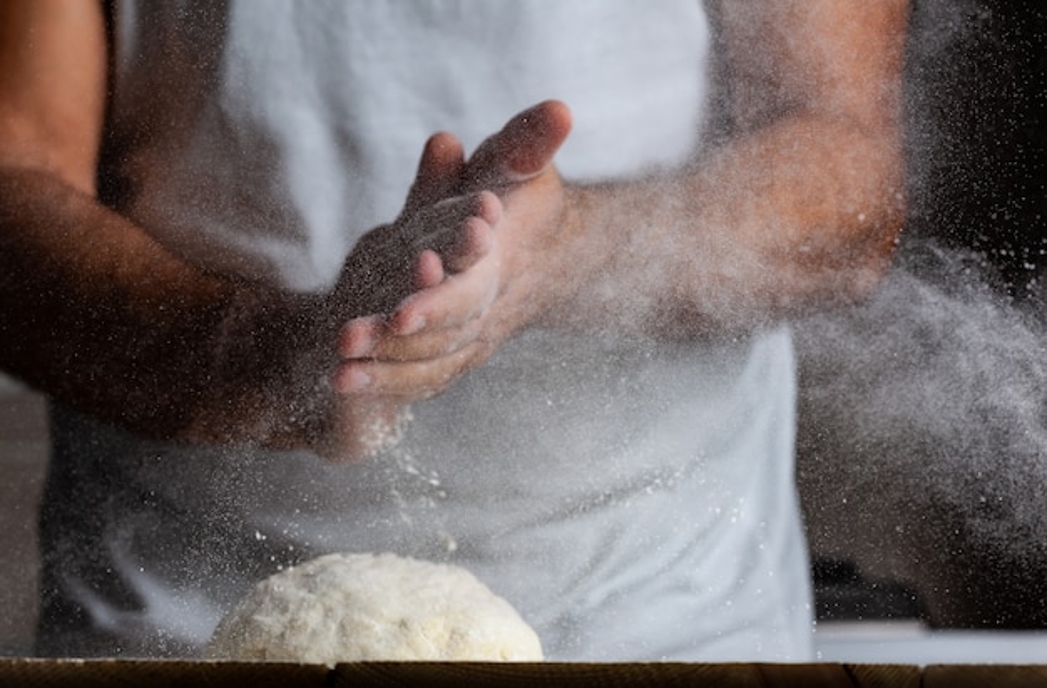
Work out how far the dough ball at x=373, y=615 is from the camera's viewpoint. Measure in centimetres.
111.5 cm
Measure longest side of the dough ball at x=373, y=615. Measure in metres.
0.175 m
